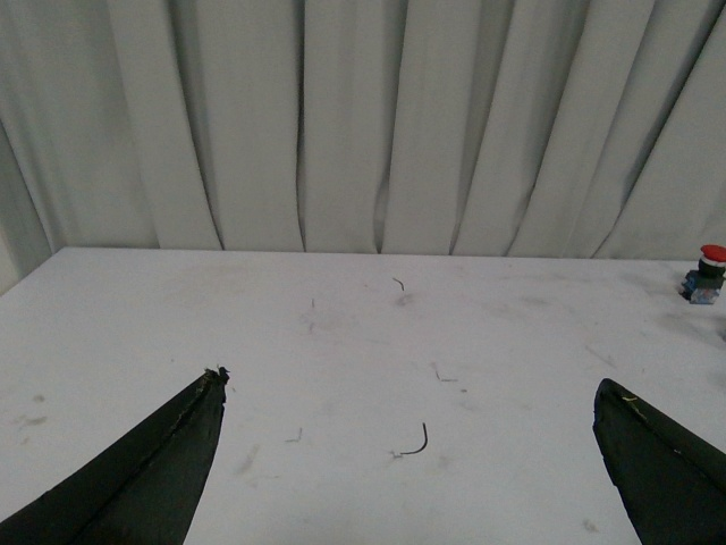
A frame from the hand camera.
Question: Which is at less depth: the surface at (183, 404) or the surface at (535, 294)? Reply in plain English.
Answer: The surface at (183, 404).

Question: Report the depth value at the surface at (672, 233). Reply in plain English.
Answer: Looks like 69.0 cm.

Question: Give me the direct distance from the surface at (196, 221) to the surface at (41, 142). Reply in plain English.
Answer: Approximately 21.2 cm.

